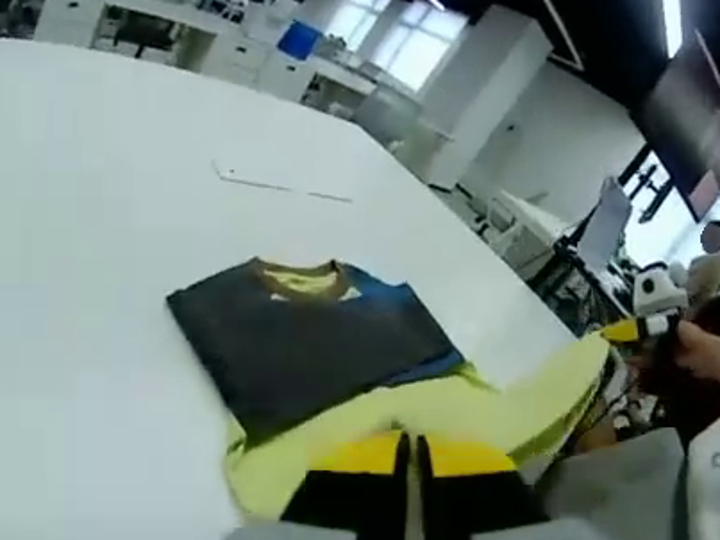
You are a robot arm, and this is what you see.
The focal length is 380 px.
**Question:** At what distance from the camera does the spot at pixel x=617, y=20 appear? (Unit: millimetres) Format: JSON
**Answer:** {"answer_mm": 2608}

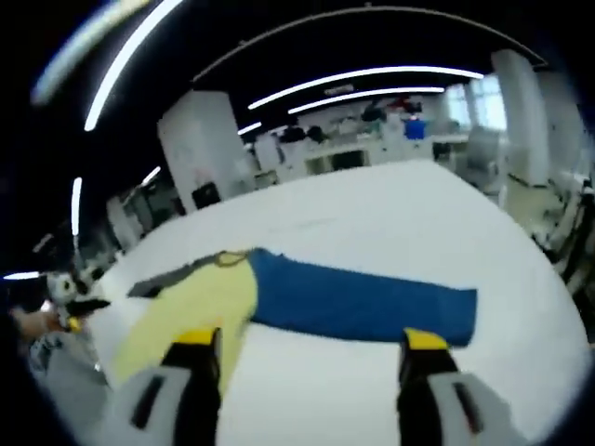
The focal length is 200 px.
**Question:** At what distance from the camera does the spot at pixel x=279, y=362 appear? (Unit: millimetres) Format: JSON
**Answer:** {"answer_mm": 199}

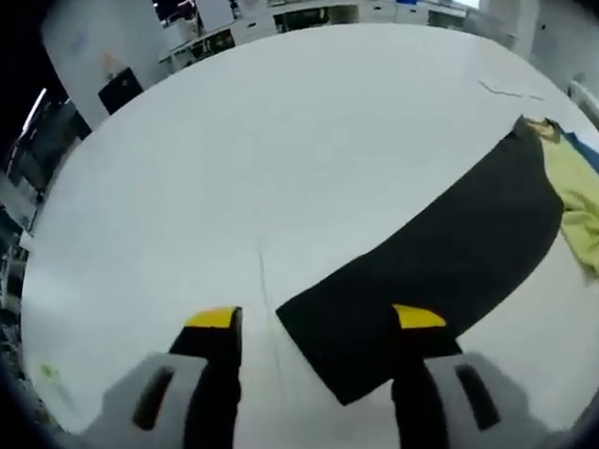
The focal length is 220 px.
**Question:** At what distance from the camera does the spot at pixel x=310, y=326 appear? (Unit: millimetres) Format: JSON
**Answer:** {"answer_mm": 146}

